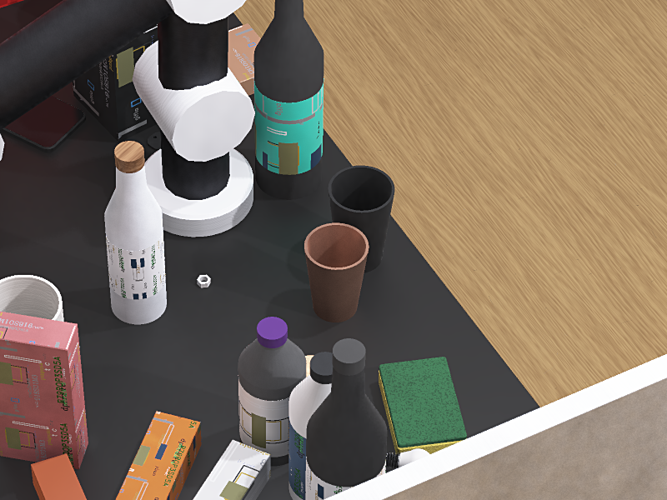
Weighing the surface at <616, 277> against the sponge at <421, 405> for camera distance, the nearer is the sponge at <421, 405>.
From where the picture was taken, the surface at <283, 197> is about 2.78 m away.
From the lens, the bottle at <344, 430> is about 2.27 m away.
